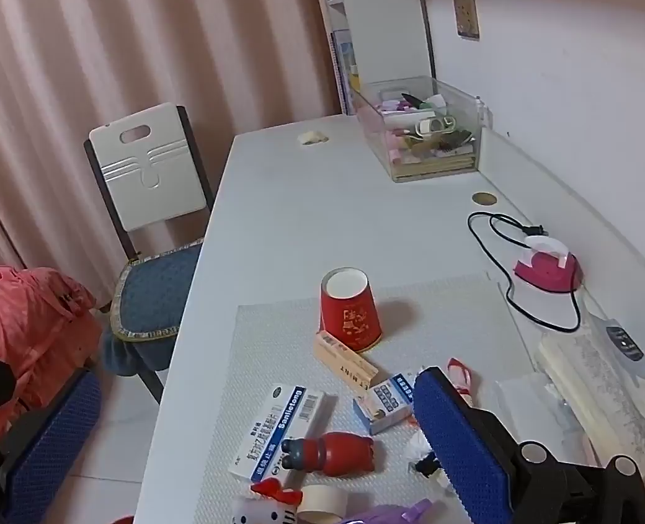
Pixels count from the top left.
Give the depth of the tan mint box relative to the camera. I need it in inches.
15.2 inches, roughly.
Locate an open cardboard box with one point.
The camera can't see the open cardboard box from here.
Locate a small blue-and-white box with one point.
391,397
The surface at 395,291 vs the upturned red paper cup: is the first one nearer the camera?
No.
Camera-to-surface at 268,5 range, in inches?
Around 41.0 inches.
